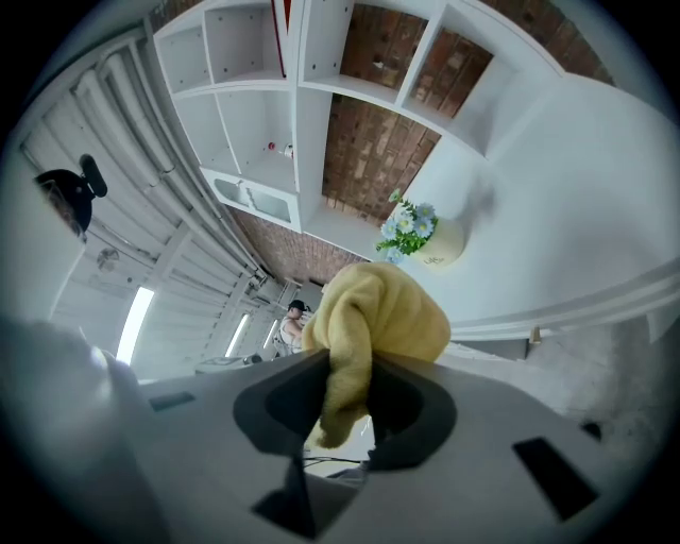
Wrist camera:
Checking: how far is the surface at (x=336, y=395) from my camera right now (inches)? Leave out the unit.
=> 3.3
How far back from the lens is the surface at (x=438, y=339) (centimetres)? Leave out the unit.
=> 11.4
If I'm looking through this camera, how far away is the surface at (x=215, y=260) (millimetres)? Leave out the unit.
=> 2349
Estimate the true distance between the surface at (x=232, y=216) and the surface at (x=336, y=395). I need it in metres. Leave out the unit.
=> 2.459
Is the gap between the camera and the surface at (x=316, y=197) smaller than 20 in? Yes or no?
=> No.
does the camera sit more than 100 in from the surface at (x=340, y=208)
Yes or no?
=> No.
